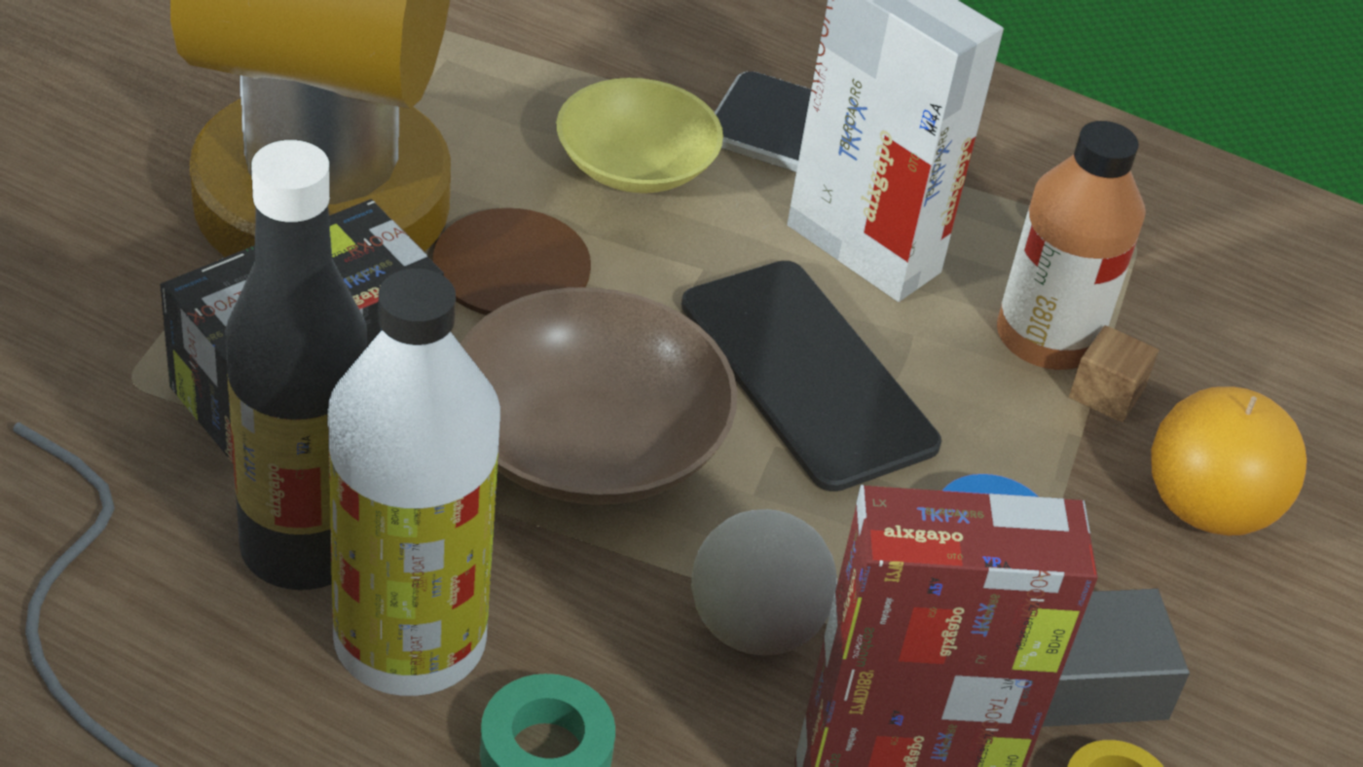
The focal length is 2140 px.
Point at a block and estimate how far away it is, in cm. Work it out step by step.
Pixel: (1113, 373)
Edge pixels: (1096, 409), (1130, 337)
Size in pixels = sqrt((1130 - 1096)^2 + (409 - 337)^2) = 80 px
Actual size: about 4.2 cm
Distance from the camera = focal length * actual size / size in pixels = 2140 * 4.2 / 80 = 112.3 cm
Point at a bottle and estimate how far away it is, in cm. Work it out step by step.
Pixel: (1074, 250)
Edge pixels: (1023, 227), (1130, 261)
Size in pixels = sqrt((1130 - 1023)^2 + (261 - 227)^2) = 112 px
Actual size: about 5.7 cm
Distance from the camera = focal length * actual size / size in pixels = 2140 * 5.7 / 112 = 108.9 cm
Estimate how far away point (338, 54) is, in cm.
104.0
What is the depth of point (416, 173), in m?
1.156
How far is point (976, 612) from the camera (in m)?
0.818
